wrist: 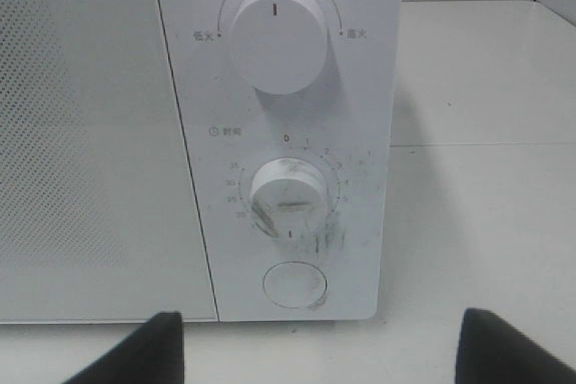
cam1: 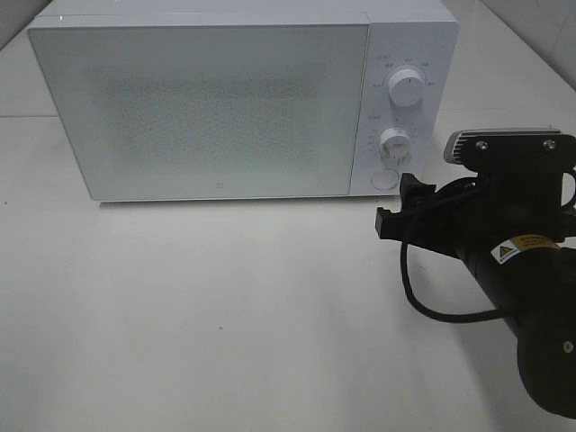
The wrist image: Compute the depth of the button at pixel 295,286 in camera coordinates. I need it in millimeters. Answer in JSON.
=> {"value_mm": 280}
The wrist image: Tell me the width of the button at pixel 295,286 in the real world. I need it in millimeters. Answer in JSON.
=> {"value_mm": 35}
